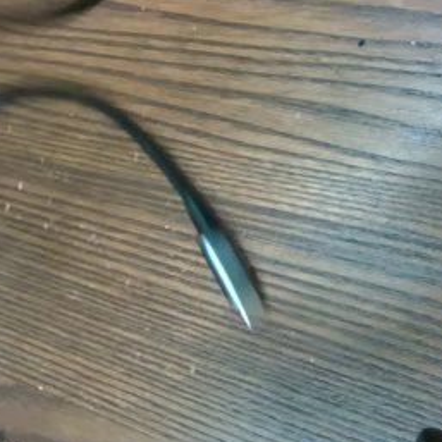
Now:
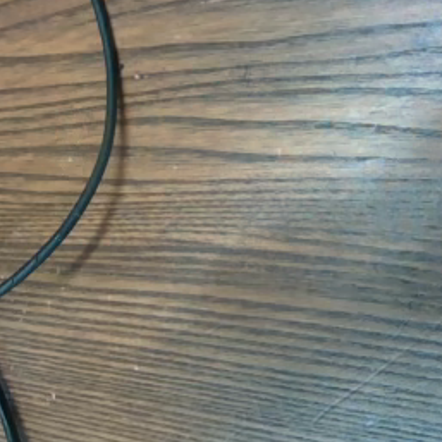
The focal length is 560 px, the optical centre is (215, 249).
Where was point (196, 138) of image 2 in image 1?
out of view
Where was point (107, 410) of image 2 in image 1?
[257, 397]
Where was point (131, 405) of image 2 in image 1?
[291, 398]
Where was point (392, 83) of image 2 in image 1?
out of view
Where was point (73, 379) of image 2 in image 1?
[223, 355]
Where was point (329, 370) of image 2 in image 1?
out of view
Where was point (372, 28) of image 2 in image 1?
out of view
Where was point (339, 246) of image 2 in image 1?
out of view
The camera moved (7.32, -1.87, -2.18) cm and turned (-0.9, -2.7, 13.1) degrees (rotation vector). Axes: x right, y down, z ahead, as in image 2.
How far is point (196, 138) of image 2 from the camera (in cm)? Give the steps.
Same point in image 1: out of view, so can't triangulate
Depth ≈ 17.2 cm
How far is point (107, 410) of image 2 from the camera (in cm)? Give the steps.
Same point in image 1: (257, 397)
Lens distortion: small
Without the rotation = (257, 397) rotated by (0.9, 2.7, -13.1) degrees = (315, 372)
Shift in x = 315 - 107 = 208 px
Pixels from centre = 315 - 215 = 100 px
Depth = (focal length * move right - pixels from centre * move ahead) / shift = (560 * 7.32 - 100 * (-2.18)) / 208 = (4099.2 - (-218)) / 208 = 4317.2 / 208 = 20.8 cm
